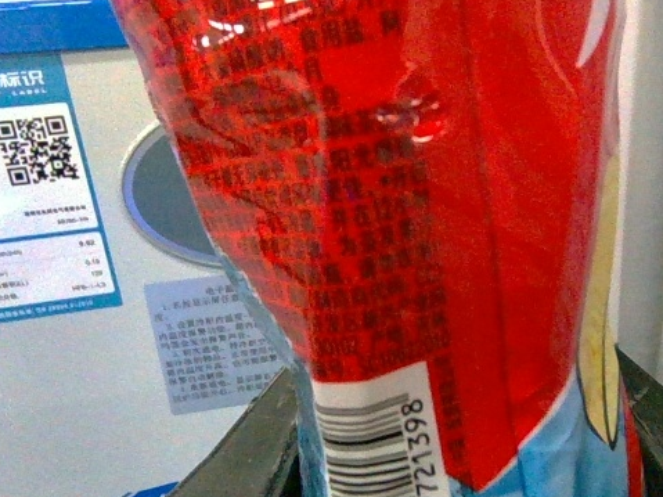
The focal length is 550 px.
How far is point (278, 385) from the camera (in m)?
0.082
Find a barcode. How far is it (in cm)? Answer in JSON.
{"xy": [35, 144], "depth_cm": 24.0}
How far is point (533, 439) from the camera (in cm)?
6.5
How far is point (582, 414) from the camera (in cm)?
6.7
